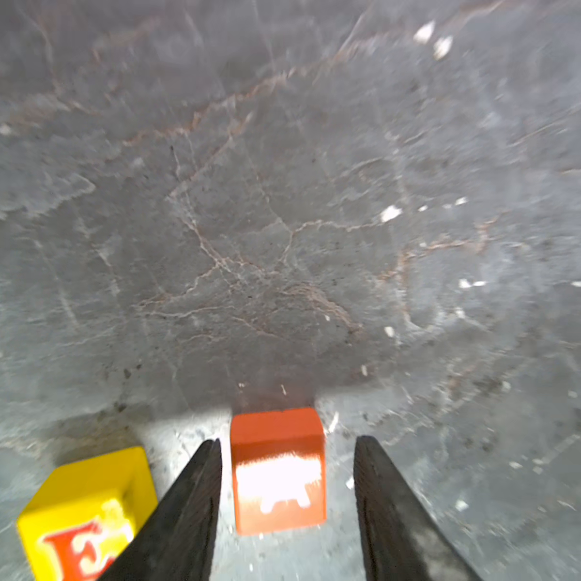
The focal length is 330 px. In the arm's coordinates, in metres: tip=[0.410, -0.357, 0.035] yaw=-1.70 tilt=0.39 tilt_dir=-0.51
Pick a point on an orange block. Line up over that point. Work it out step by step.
Orange block: pixel (278, 468)
Spot straight below the gripper: (287, 452)
Error right in the image ≈ -0.002 m
Error up in the image ≈ -0.005 m
Image right, in the arm's axes = (cos(yaw), sin(yaw)) = (cos(-1.70), sin(-1.70)) = (-0.129, -0.992)
Image up, in the arm's axes = (-sin(yaw), cos(yaw)) = (0.992, -0.129)
Move = error right · image right + error up · image up = -0.002 · (-0.129, -0.992) + (-0.005) · (0.992, -0.129) = (-0.005, 0.003) m
New position = tip + move = (0.410, -0.357) + (-0.005, 0.003) = (0.405, -0.354) m
Distance to move = √((-0.005)² + 0.003²) = 0.006 m
Lined up before the move (within 0.02 m)? 0.006 < 0.02, so yes
